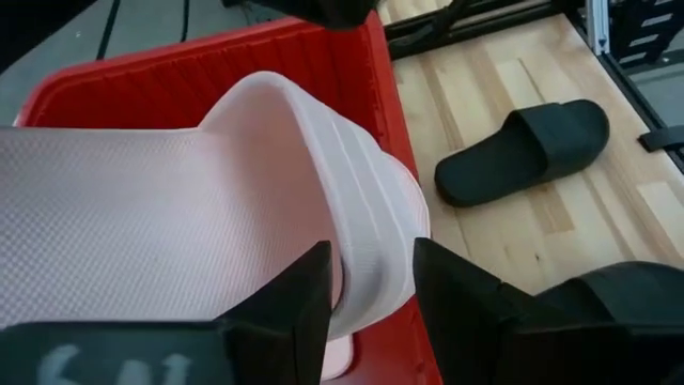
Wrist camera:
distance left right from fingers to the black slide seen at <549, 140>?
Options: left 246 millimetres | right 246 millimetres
right 246 millimetres
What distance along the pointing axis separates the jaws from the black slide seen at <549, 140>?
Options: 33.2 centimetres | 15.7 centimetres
33.2 centimetres
